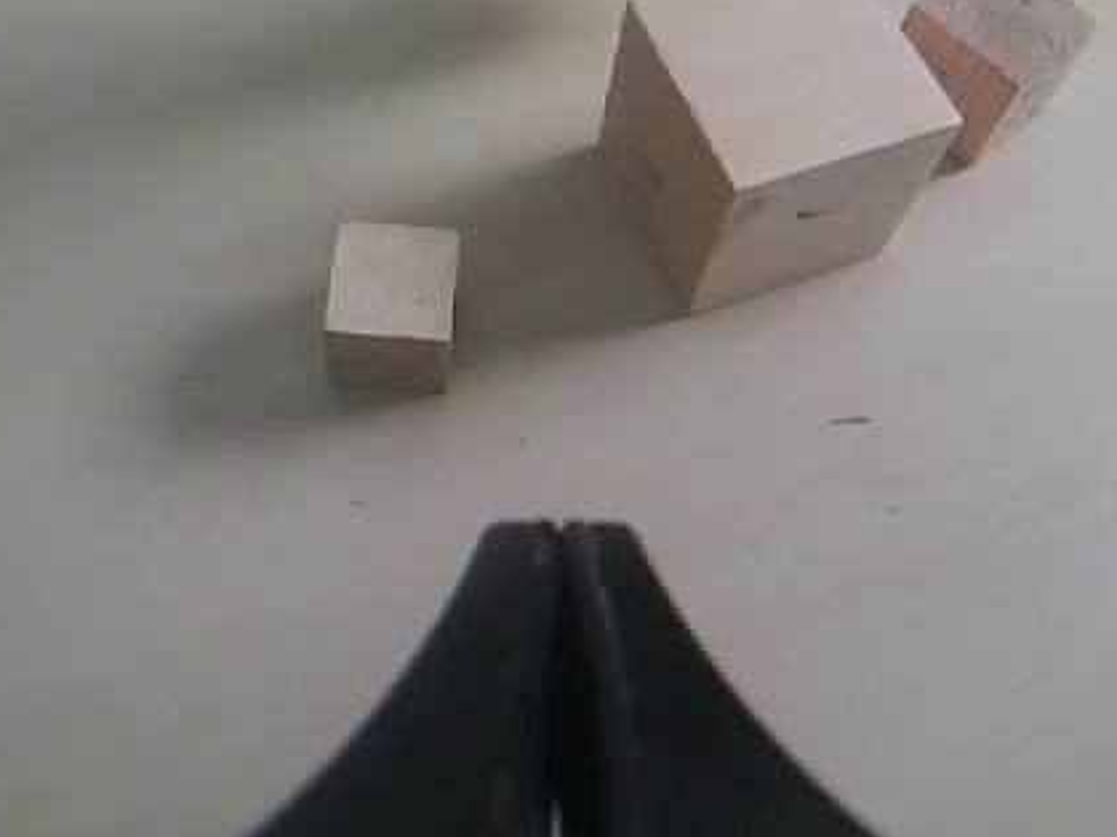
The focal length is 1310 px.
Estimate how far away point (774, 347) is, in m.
0.448
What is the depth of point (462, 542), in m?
0.403
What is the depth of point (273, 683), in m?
0.377
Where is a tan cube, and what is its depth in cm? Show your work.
Pixel: (779, 129)
Edge pixels: (633, 188), (908, 47)
Size in pixels = √((908 - 633)² + (188 - 47)²) = 309 px
Real size ≈ 10.1 cm
Distance from the camera = focal length · real size / size in pixels = 1310 · 10.1 / 309 = 42.8 cm
